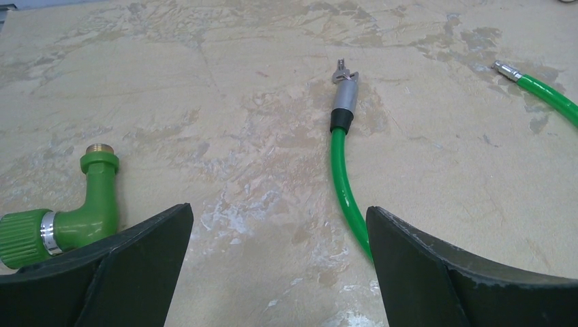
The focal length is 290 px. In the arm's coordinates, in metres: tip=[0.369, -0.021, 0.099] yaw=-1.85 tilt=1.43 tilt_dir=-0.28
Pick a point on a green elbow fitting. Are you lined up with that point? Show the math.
Green elbow fitting: pixel (43, 233)
Where the gripper would land, going straight down: (281, 261)
Gap right in the image ≈ -0.159 m
Gap up in the image ≈ 0.007 m
Image right, in the arm's axes = (cos(yaw), sin(yaw)) = (cos(-1.85), sin(-1.85)) = (-0.276, -0.961)
Image up, in the arm's axes = (-sin(yaw), cos(yaw)) = (0.961, -0.276)
Move = gap right × image right + gap up × image up = -0.159 × (-0.276, -0.961) + 0.007 × (0.961, -0.276) = (0.051, 0.151) m
Goal = tip + move = (0.369, -0.021) + (0.051, 0.151) = (0.420, 0.130) m
Length of the move = √(0.051² + 0.151²) = 0.159 m
Lined up (within 0.02 m)? 0.159 ≥ 0.02, so no
